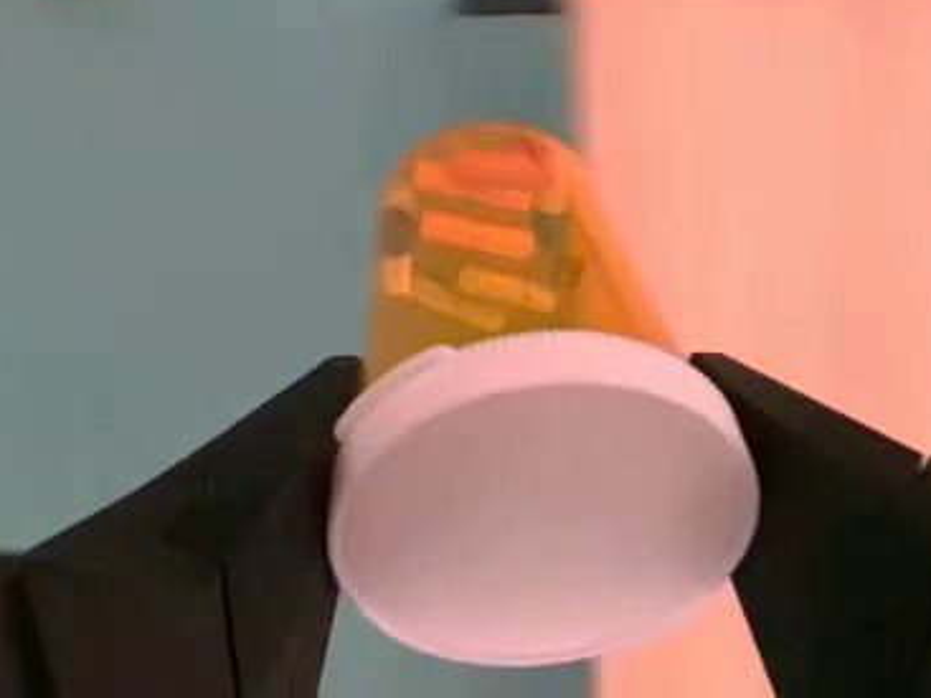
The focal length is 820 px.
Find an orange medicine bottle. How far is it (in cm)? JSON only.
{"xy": [549, 493], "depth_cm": 8.3}
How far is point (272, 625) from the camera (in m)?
0.07
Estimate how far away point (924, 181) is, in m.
0.25
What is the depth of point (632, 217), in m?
0.23
